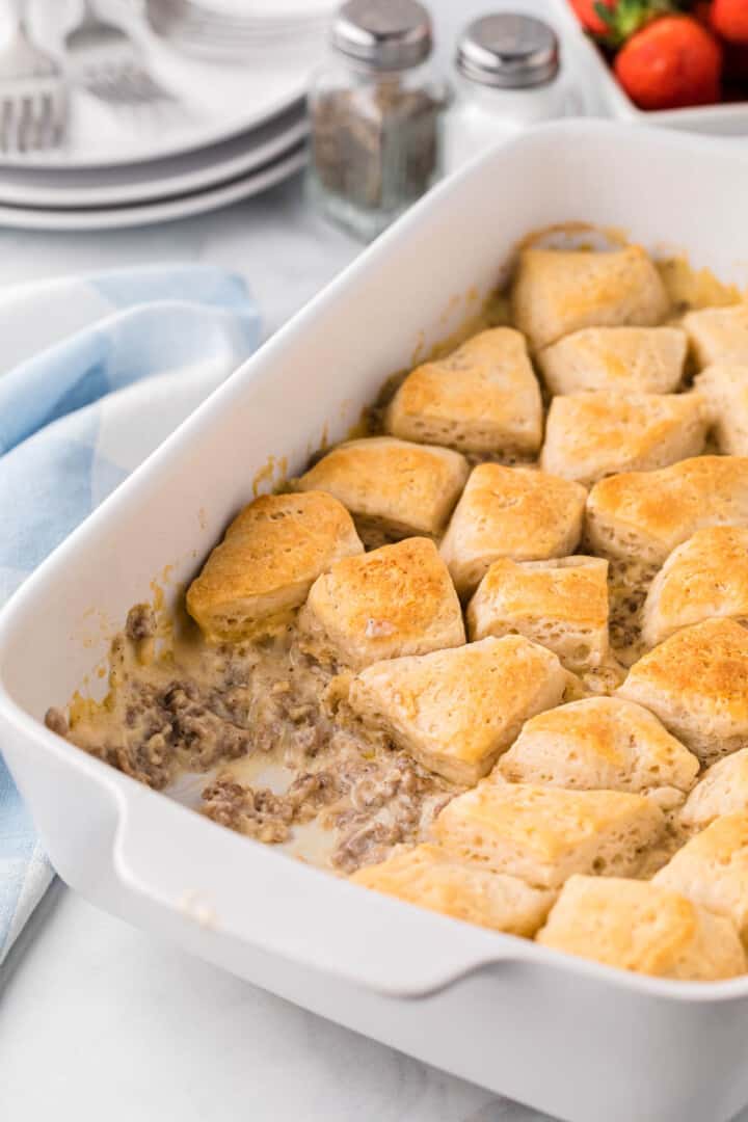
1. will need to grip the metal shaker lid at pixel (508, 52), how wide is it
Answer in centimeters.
That'd be about 3 cm.
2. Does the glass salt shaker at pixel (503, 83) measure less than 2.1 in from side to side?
Yes.
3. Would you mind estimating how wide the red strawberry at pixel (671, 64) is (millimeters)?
About 38 mm.
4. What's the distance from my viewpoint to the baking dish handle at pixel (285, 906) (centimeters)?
57 cm.
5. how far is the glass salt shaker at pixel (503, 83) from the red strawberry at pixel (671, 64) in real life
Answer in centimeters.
Approximately 6 cm.
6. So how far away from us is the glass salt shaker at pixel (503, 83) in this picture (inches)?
Maybe 33 in.
